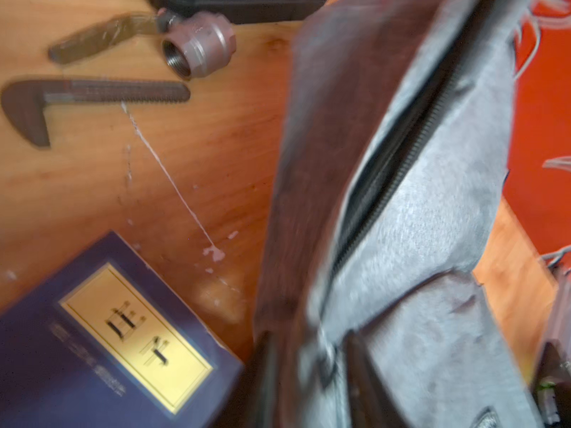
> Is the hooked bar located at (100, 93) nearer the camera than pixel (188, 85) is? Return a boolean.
True
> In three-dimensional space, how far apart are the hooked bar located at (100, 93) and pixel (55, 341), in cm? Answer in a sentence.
The hooked bar located at (100, 93) and pixel (55, 341) sit about 17.2 centimeters from each other.
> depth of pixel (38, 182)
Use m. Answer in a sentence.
The z-distance from the camera to pixel (38, 182) is 0.184 meters.
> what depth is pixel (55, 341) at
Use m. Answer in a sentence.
Pixel (55, 341) sits 0.154 meters from the camera.
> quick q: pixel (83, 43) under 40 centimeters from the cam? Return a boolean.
True
